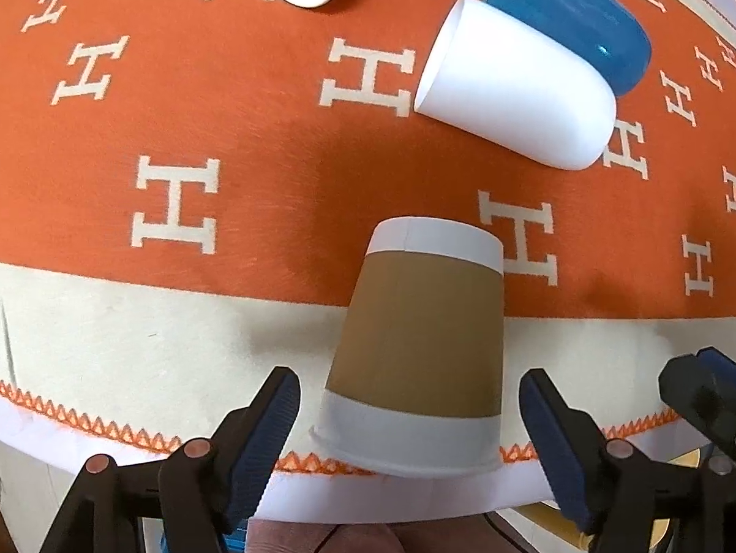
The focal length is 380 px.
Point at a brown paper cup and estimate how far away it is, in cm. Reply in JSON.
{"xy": [412, 403], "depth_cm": 10.7}
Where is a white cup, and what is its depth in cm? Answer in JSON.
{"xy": [497, 79], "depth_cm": 14.1}
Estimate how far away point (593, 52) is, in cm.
17.1
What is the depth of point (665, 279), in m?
0.223
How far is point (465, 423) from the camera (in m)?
0.109
